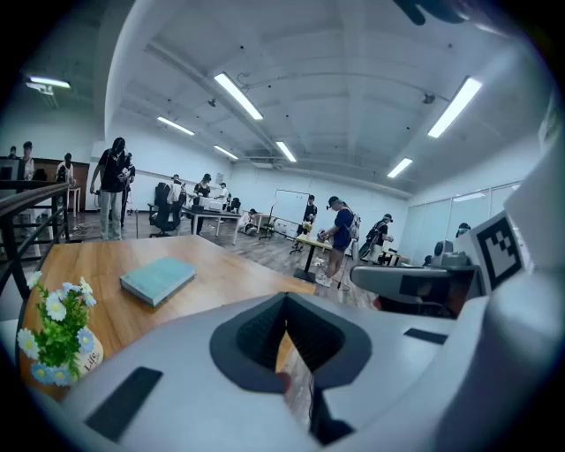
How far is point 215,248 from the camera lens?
2.761ft

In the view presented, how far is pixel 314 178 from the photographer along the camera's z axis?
195.07 inches

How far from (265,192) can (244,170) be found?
1.82 meters

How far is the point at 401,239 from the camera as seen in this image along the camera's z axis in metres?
3.62

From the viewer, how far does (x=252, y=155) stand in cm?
560.8

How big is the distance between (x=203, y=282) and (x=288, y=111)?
4.07 m

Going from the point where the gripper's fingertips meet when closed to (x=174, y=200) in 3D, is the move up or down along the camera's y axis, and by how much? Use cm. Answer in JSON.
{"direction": "up", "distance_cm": 49.2}

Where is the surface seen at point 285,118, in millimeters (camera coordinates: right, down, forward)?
(106, -3050, 3171)

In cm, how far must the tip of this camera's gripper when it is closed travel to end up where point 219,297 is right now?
42.7

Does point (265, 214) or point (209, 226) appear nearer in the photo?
point (209, 226)

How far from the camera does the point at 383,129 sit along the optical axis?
2.44m

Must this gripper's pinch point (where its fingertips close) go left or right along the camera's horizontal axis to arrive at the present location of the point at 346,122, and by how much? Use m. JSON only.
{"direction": "right", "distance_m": 1.662}

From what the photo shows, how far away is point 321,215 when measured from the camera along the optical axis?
15.786ft

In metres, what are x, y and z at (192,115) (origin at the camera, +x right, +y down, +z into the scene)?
(-2.876, -3.594, 3.065)

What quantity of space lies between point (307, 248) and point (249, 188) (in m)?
3.86

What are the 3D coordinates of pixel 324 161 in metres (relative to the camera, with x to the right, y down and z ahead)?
(1.471, -2.220, 4.223)

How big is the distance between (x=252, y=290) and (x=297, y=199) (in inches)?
131.80

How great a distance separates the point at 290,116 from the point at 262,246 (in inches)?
145.56

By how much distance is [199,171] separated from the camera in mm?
5173

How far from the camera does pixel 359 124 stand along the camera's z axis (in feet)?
8.59

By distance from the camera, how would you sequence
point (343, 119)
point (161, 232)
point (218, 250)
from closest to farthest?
point (218, 250) → point (161, 232) → point (343, 119)

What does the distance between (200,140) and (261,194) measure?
3.46m

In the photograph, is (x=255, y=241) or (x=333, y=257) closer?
(x=333, y=257)

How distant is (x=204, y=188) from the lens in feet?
9.56

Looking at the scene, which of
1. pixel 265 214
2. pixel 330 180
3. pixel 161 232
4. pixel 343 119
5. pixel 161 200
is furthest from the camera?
pixel 265 214

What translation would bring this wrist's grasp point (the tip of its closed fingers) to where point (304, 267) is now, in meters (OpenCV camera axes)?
(0.478, 0.845, 2.700)

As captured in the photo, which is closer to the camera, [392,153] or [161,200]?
[161,200]
